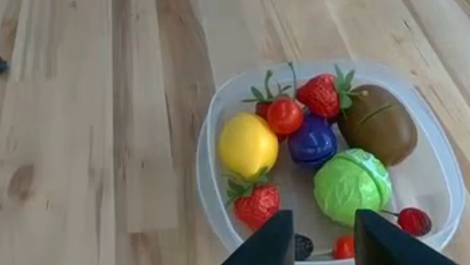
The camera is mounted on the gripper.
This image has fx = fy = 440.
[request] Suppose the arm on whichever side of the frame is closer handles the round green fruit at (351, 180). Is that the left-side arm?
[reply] no
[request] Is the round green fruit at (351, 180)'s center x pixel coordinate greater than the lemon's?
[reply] yes
